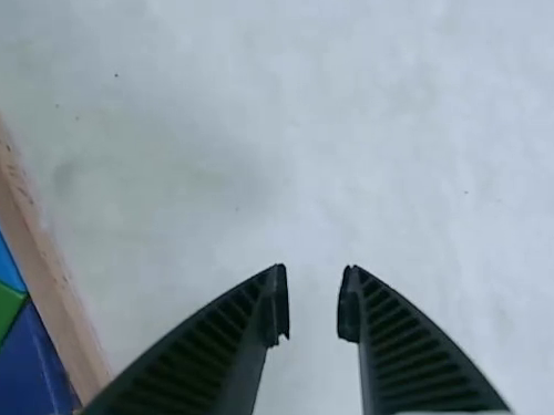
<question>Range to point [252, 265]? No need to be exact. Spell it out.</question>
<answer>seventeen centimetres</answer>
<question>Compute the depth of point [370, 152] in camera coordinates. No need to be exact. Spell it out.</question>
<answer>fifteen centimetres</answer>
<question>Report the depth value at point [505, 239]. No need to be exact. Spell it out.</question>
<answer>fifteen centimetres</answer>
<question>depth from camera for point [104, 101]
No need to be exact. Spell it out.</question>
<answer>fifteen centimetres</answer>
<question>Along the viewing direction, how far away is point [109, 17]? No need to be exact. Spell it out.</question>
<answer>fifteen centimetres</answer>
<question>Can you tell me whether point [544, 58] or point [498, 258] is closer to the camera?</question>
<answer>point [544, 58]</answer>
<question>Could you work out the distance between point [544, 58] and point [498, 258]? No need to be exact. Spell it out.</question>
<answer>six centimetres</answer>
